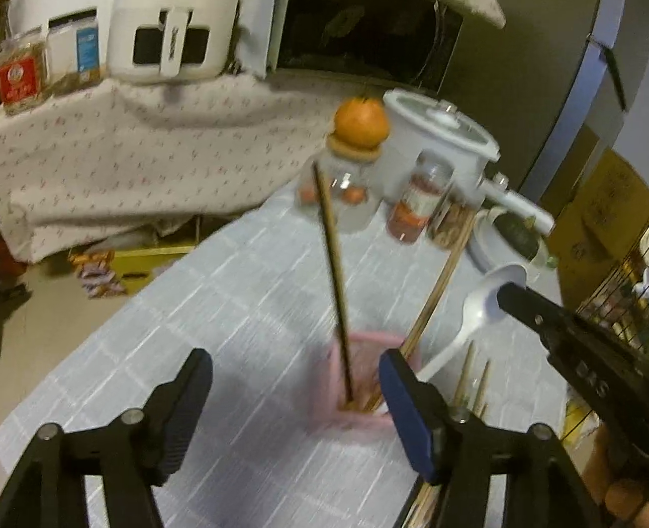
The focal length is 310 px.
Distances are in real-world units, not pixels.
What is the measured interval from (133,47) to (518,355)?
0.795 meters

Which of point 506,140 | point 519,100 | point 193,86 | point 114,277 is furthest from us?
point 506,140

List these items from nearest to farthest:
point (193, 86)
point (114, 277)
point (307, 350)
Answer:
point (307, 350), point (193, 86), point (114, 277)

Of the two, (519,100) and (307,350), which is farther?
(519,100)

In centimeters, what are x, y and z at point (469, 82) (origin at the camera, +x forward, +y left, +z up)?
(73.9, -44.7, 54.2)

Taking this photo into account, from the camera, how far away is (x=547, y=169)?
0.629 m

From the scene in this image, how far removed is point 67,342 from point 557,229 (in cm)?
161.3

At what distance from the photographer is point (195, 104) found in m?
0.465

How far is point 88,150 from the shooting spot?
1.310ft

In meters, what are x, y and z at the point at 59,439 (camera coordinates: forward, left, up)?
(0.048, 0.069, -0.046)

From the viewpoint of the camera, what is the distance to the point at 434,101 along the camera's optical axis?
562 mm

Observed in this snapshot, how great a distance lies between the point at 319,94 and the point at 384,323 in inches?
18.81

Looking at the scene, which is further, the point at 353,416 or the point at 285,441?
the point at 285,441

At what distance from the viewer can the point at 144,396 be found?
243 millimetres

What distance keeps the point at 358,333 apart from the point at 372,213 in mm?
303

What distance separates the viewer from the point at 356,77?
0.546 m

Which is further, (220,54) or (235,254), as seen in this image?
(220,54)

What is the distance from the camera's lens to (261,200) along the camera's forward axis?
0.640 m

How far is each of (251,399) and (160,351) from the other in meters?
0.109

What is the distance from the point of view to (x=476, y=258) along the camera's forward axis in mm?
513

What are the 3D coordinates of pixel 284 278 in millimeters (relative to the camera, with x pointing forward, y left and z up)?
(390, 51, -18)

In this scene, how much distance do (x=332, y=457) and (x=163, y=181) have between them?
1.777 feet

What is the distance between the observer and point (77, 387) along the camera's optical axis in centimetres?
22.1
